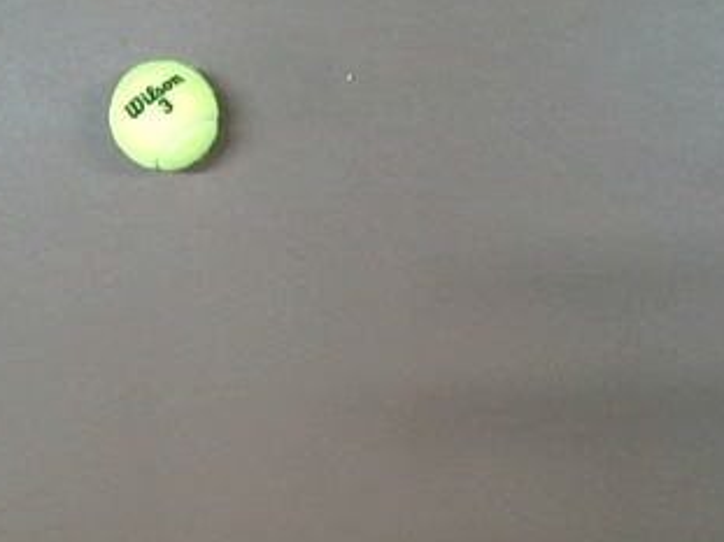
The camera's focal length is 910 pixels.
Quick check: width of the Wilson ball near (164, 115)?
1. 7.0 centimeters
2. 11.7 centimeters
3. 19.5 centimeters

1

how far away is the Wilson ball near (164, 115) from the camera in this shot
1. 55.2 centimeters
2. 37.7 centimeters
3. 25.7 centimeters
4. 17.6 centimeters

1

